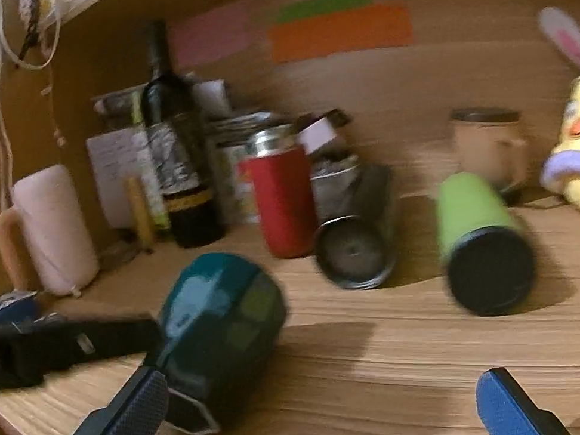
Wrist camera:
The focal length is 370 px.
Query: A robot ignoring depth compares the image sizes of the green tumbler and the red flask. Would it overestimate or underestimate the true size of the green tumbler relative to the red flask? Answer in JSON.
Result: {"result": "overestimate"}
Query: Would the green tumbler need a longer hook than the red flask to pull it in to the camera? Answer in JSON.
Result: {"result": "no"}
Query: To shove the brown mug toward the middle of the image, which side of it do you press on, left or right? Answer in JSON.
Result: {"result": "right"}
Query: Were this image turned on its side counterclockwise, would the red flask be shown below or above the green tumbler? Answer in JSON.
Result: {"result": "below"}
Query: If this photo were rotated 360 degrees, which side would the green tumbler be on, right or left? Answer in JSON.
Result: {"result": "right"}
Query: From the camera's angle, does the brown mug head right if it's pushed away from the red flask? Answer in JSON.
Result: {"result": "yes"}
